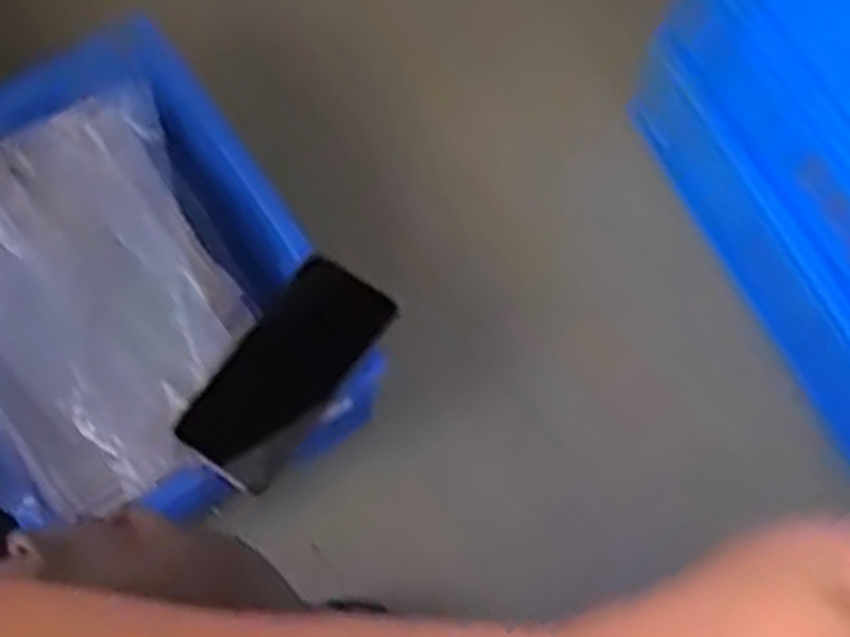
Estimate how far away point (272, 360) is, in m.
0.766
